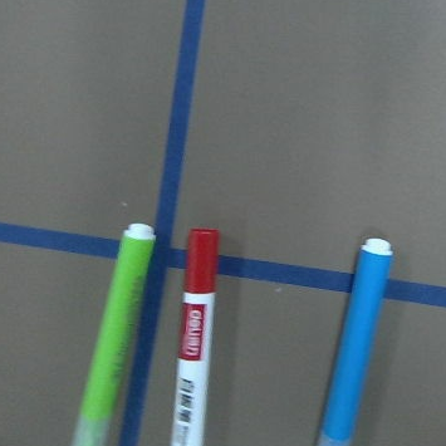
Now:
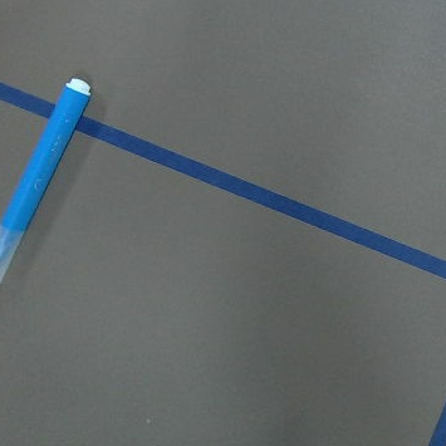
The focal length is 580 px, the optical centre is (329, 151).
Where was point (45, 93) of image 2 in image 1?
[334, 263]
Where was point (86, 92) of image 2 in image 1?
[386, 252]
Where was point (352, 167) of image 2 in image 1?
out of view
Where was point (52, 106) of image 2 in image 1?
[347, 276]
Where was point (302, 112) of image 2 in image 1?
out of view
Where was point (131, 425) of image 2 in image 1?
out of view
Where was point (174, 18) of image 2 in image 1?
out of view
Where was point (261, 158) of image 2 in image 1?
out of view
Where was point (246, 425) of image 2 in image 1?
out of view
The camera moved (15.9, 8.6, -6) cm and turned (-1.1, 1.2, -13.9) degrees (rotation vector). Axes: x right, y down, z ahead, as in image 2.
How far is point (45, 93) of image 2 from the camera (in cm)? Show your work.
In image 1: (334, 263)
Lens distortion: small
With the camera's turn undone = (334, 263) rotated by (1.1, -1.2, 13.9) degrees = (296, 248)
Disparity in x = 296 − 45 = 251 px
Pixels from centre = 296 − 329 = -33 px
Depth = (focal length × move right − pixels from centre × move ahead) ÷ disparity = (580 × 15.9 − (-33) × (-6)) ÷ 251 = (9222 − 198) ÷ 251 = 9024 ÷ 251 = 36.0 cm
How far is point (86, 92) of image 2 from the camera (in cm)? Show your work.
In image 1: (386, 252)
Lens distortion: small
With the camera's turn undone = (386, 252) rotated by (1.1, -1.2, 13.9) degrees = (349, 250)
Disparity in x = 349 − 86 = 263 px
Pixels from centre = 349 − 329 = 20 px
Depth = (focal length × move right − pixels from centre × move ahead) ÷ disparity = (580 × 15.9 − 20 × (-6)) ÷ 263 = (9222 − (-120)) ÷ 263 = 9342 ÷ 263 = 35.5 cm
